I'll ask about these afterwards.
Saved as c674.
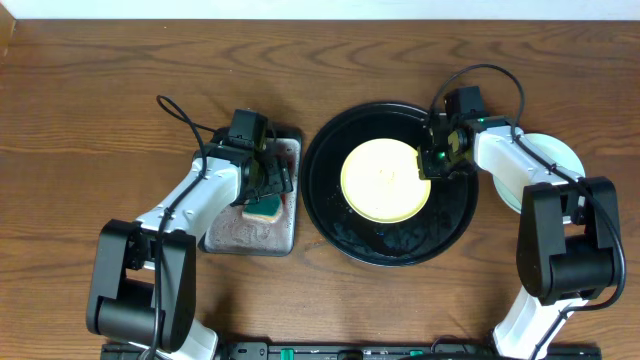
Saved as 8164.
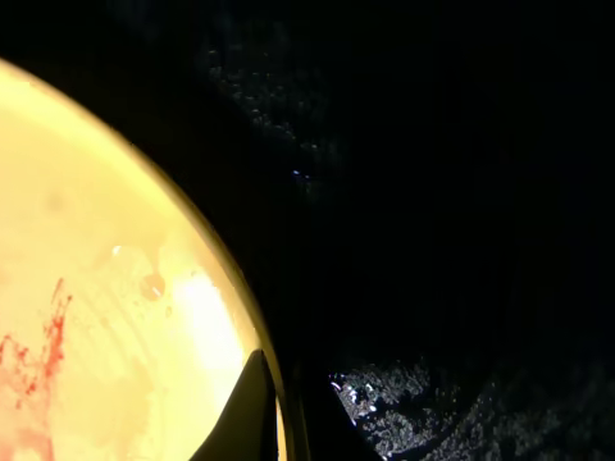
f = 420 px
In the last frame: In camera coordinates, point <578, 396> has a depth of 9.1 cm.
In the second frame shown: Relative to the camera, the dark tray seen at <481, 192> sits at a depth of 8.3 cm.
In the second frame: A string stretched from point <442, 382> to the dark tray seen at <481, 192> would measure 4.3 cm.
